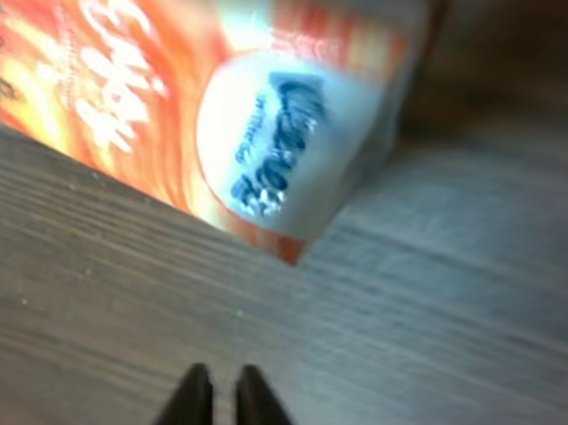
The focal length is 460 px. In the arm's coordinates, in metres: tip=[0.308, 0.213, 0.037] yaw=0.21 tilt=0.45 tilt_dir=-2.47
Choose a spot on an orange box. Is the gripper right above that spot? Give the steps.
Orange box: pixel (196, 94)
Spot straight below the gripper: (282, 267)
Offset right in the picture ≈ -0.008 m
Offset up in the picture ≈ 0.058 m
Picture right, in the arm's axes = (cos(yaw), sin(yaw)) = (cos(0.21), sin(0.21)) = (0.978, 0.208)
Picture up, in the arm's axes = (-sin(yaw), cos(yaw)) = (-0.208, 0.978)
Move = offset right * picture right + offset up * picture up = -0.008 * (0.978, 0.208) + 0.058 * (-0.208, 0.978) = (-0.020, 0.055) m
New position = tip + move = (0.308, 0.213) + (-0.020, 0.055) = (0.288, 0.268) m
Distance to move = sqrt((-0.020)^2 + 0.055^2) = 0.059 m
Lined up (within 0.02 m)? 0.059 >= 0.02, so no
